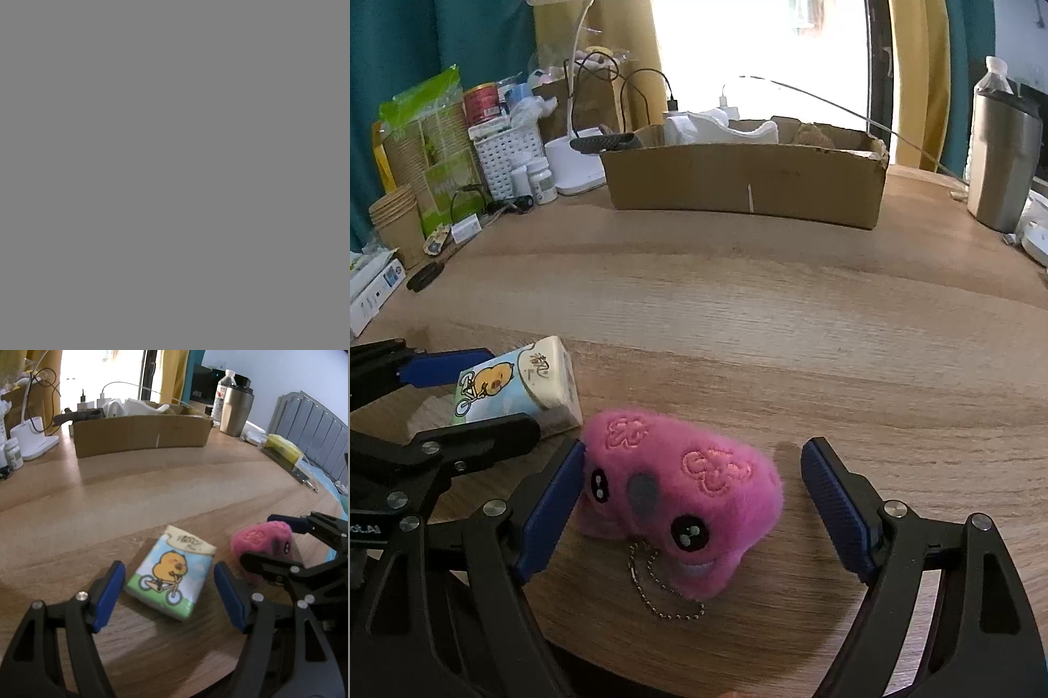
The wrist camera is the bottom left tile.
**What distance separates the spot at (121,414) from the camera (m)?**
About 0.212 metres.

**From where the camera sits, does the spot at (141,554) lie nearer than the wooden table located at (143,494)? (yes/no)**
yes

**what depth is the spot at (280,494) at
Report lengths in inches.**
I'd estimate 10.0 inches.

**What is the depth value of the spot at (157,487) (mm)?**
About 204 millimetres from the camera.

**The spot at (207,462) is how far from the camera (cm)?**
It's roughly 27.4 centimetres from the lens.

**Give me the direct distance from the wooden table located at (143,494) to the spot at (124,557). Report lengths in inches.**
Approximately 3.4 inches.

